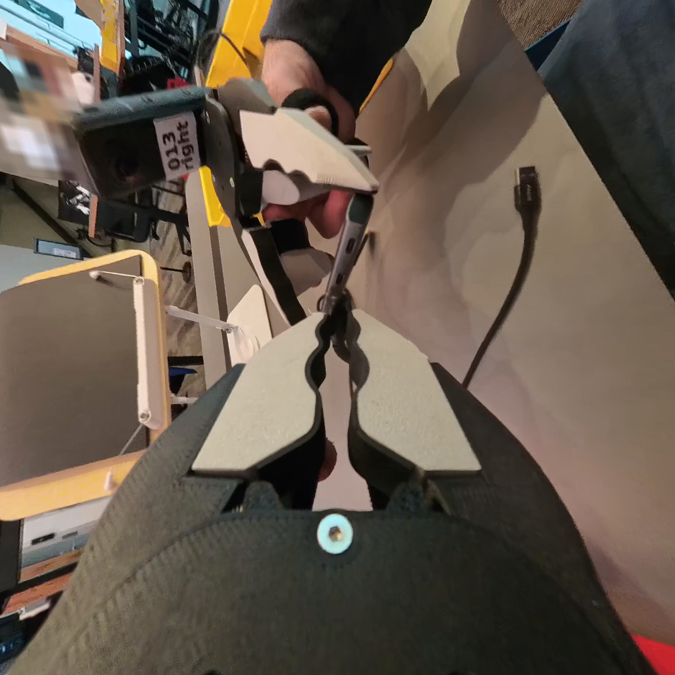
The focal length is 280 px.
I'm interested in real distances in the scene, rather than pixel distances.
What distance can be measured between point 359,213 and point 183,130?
0.533 ft

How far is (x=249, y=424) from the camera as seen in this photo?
73 millimetres

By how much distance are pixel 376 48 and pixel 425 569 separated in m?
0.297

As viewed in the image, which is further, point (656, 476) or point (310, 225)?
point (310, 225)

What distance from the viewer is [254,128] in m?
0.150

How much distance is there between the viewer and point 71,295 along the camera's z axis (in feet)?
1.372

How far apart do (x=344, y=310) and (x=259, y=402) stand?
6.4 centimetres

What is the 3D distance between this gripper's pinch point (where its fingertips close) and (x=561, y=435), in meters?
0.176

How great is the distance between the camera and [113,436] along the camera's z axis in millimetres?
350

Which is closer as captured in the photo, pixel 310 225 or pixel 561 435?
pixel 561 435

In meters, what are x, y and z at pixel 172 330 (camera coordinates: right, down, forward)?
(-2.157, -0.085, 3.708)

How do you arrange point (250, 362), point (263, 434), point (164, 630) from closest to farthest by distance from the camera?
point (164, 630), point (263, 434), point (250, 362)

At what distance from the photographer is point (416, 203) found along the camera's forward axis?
27.5cm

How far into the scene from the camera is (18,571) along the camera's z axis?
1100 mm

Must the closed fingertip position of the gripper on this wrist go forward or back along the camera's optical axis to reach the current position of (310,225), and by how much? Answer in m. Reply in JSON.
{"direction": "forward", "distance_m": 0.259}

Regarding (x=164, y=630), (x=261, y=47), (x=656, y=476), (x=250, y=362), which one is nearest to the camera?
(x=164, y=630)

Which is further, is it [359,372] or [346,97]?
[346,97]

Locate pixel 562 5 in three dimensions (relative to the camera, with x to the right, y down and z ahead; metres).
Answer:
(0.610, -0.902, 0.769)

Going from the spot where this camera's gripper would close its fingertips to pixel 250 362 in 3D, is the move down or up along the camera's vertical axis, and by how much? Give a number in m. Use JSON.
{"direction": "down", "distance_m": 0.019}

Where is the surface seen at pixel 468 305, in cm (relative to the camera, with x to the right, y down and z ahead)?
(11.0, -2.7, 23.8)

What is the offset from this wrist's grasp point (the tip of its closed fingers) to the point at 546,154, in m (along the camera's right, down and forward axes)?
(0.147, -0.118, 0.057)

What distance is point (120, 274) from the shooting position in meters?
0.414

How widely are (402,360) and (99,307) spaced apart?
0.483 m

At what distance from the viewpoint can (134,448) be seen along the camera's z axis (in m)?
0.346

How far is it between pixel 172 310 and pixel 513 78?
0.480 meters

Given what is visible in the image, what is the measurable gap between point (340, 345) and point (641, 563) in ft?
0.710

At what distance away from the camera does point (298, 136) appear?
0.416ft
